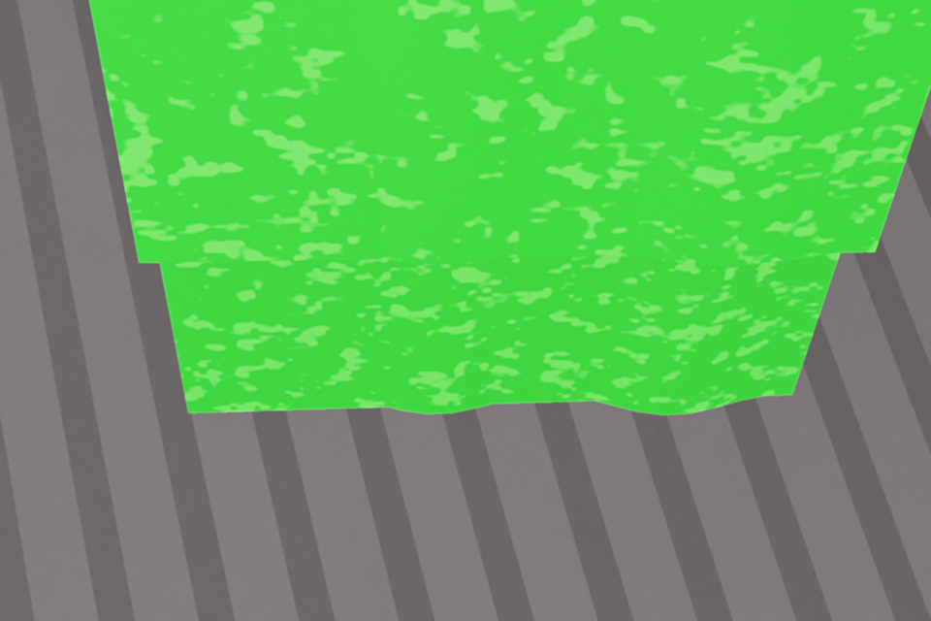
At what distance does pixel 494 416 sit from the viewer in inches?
31.76

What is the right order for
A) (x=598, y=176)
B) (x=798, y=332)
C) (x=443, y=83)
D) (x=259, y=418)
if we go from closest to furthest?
(x=443, y=83)
(x=598, y=176)
(x=798, y=332)
(x=259, y=418)

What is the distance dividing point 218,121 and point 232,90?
0.036ft

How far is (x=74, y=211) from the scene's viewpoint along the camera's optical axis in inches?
33.23

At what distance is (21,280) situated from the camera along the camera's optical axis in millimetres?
829

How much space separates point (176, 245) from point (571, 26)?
11.2cm

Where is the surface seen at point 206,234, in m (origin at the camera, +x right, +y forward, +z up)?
(-0.056, 0.501, 0.016)

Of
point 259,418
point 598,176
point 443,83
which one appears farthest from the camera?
point 259,418

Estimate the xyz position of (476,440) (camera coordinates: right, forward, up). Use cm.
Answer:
(0.4, 80.2, -4.5)

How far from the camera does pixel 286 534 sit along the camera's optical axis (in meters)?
0.78

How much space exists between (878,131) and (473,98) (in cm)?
8.4

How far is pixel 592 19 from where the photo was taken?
44.0 centimetres

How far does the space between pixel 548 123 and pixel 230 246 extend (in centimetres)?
8.1

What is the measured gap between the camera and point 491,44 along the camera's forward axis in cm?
44.4

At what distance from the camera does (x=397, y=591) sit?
774 mm

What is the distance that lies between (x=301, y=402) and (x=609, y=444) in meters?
0.21

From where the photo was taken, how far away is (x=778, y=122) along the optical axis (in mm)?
467

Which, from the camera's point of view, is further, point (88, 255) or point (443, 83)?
point (88, 255)

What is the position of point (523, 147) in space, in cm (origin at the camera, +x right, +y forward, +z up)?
(1.2, 47.6, 3.3)

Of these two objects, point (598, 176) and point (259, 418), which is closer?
point (598, 176)

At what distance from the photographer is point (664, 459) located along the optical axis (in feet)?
2.62

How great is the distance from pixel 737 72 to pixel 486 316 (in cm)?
14.4
